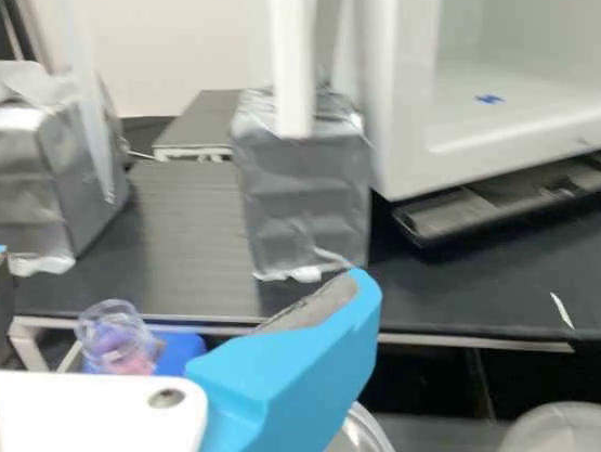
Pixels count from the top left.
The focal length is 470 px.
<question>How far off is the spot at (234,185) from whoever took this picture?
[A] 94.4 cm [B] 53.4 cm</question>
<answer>[B] 53.4 cm</answer>
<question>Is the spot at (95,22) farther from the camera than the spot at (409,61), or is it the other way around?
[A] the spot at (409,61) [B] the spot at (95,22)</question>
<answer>[B] the spot at (95,22)</answer>
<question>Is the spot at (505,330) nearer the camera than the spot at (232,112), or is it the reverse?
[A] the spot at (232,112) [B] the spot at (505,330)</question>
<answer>[B] the spot at (505,330)</answer>
